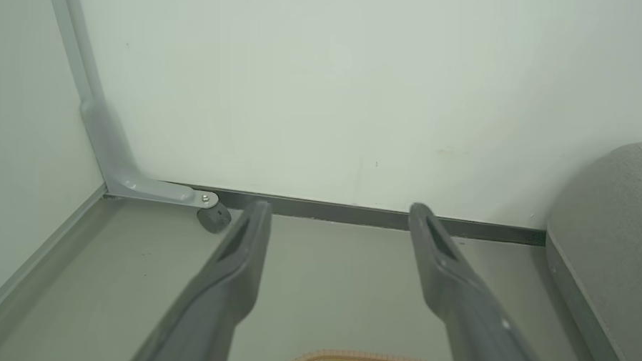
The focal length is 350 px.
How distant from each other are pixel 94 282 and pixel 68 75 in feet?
1.17

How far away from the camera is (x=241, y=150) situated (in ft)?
2.36

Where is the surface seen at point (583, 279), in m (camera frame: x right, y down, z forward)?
(0.452, 0.170, 0.556)

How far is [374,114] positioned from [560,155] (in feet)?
1.24

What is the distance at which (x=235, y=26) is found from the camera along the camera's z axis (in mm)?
579

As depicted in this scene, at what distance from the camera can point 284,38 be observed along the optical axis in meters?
0.58

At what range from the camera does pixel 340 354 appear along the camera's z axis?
407mm

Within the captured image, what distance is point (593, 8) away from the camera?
1.654 feet

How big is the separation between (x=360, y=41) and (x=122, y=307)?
23.51 inches

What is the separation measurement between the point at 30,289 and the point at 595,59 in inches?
39.06

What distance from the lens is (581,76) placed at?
564mm

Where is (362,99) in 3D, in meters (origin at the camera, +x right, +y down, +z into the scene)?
(0.076, -0.145, 0.632)

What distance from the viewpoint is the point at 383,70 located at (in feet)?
1.96

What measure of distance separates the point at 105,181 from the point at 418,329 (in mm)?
679

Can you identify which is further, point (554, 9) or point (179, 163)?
point (179, 163)

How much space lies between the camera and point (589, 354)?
571mm

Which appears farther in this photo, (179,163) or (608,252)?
(179,163)

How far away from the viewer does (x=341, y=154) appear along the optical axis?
707mm

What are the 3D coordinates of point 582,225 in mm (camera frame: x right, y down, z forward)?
(468, 80, 586)

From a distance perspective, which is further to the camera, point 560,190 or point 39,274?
point 560,190

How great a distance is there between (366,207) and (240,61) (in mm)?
396
